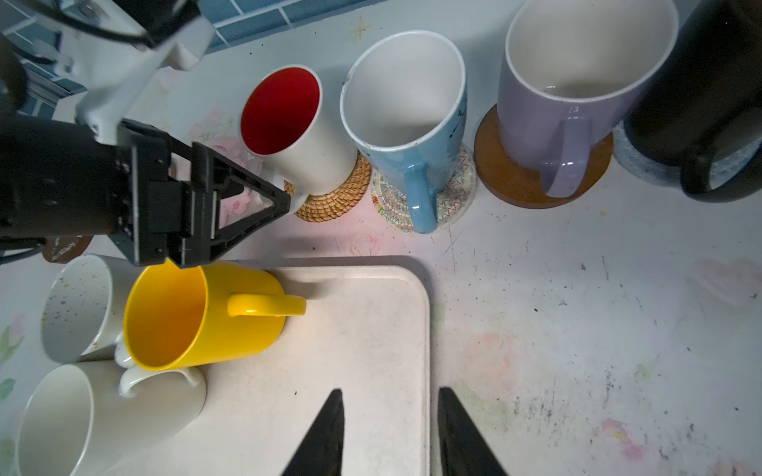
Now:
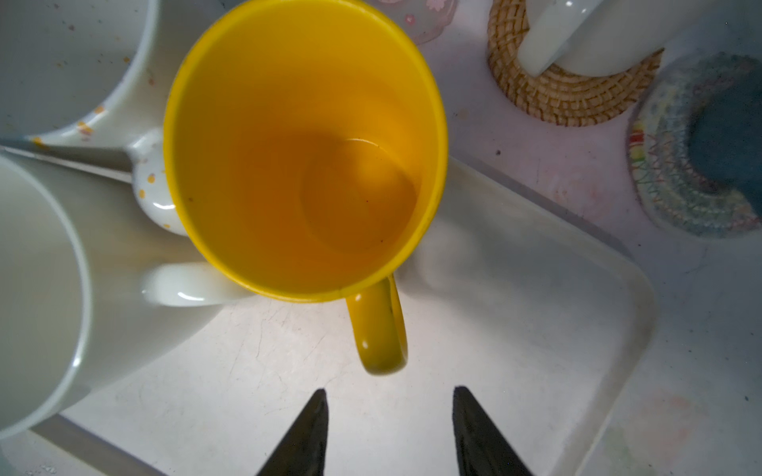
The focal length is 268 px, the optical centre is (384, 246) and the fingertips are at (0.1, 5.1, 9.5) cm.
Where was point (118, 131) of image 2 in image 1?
[108, 337]
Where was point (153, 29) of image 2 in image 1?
[111, 294]
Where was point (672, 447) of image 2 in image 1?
[505, 375]
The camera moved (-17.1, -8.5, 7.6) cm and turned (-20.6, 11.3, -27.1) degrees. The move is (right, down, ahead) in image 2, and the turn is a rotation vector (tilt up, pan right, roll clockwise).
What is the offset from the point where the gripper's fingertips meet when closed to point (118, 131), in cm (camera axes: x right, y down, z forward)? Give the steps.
In image 1: (108, 337)
Lens distortion: small
With the camera's turn undone = (108, 337) rotated by (20.6, -11.3, 27.1) degrees = (-36, 58)
Shift in x = -36 − 118 = -154 px
Pixels from centre = -36 − 384 = -420 px
Depth = (focal length × move right − pixels from centre × move ahead) / shift = (268 × (-17.1) − (-420) × 7.6) / (-154) = (-4582.8 − (-3192)) / (-154) = -1390.8 / (-154) = 9.0 cm
Right of the camera ≈ -9.0 cm
Down from the camera ≈ -3.6 cm
From the fingertips = (right, down, depth) − fingertips = (-9.0, -3.6, 9.0) − (0.1, 5.1, 9.5) = (-9.1, -8.7, -0.5) cm
Is that point where the fingertips would close? no
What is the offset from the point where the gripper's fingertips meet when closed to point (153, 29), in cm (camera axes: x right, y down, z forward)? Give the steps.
In image 1: (111, 294)
Lens distortion: small
With the camera's turn undone = (111, 294) rotated by (20.6, -11.3, 27.1) degrees = (-29, -3)
Shift in x = -29 − 153 = -182 px
Pixels from centre = -29 − 384 = -413 px
Depth = (focal length × move right − pixels from centre × move ahead) / shift = (268 × (-17.1) − (-413) × 7.6) / (-182) = (-4582.8 − (-3138.8)) / (-182) = -1444 / (-182) = 7.9 cm
Right of the camera ≈ -6.8 cm
Down from the camera ≈ -6.0 cm
From the fingertips = (right, down, depth) − fingertips = (-6.8, -6.0, 7.9) − (0.1, 5.1, 9.5) = (-6.9, -11.1, -1.6) cm
Is that point where the fingertips would close? no
